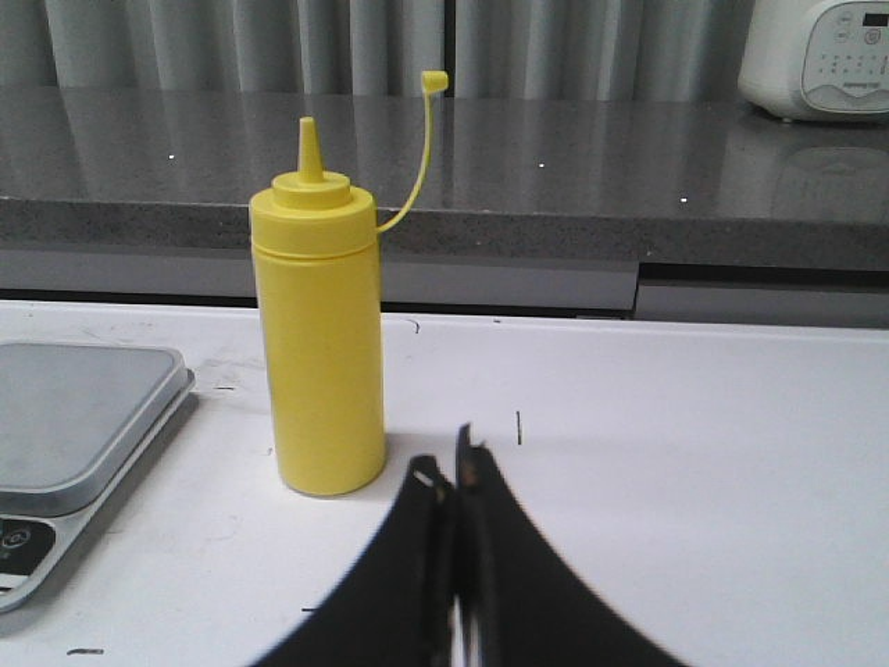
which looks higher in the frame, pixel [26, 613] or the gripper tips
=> In the frame, the gripper tips appear higher than pixel [26, 613].
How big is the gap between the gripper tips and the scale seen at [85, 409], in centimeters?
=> The scale seen at [85, 409] is 35.2 centimetres away.
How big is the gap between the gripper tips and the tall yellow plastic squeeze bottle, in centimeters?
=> The tall yellow plastic squeeze bottle is 22.3 centimetres away.
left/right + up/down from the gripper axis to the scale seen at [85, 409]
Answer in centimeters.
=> In the gripper's own frame, pointing the fingers straight at the scale seen at [85, 409] calls for a shift of 21.0 centimetres to the left and 11.9 centimetres down.
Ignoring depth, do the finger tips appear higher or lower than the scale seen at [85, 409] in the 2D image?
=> In the 2D image, the finger tips appear lower than the scale seen at [85, 409].
